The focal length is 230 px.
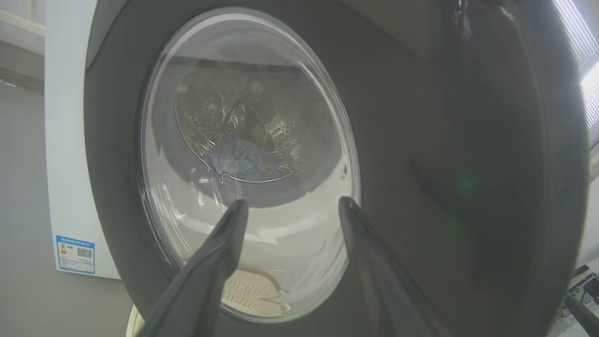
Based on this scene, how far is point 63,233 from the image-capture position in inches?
15.84

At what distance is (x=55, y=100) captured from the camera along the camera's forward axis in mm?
289

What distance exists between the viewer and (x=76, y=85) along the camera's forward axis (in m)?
0.28

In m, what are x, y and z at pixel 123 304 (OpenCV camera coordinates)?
(-0.377, 0.305, 0.470)

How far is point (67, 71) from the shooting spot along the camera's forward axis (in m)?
0.27

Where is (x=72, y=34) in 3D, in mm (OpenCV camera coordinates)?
(-271, -154, 255)

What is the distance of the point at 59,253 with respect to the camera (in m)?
0.43

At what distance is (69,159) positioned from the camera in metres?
0.33

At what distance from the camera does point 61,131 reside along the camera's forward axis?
0.31m

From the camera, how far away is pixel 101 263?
0.46 m

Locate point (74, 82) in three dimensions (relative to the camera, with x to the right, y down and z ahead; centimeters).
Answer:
(-29.3, -10.5, 28.2)

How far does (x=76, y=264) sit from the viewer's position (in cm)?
44.7
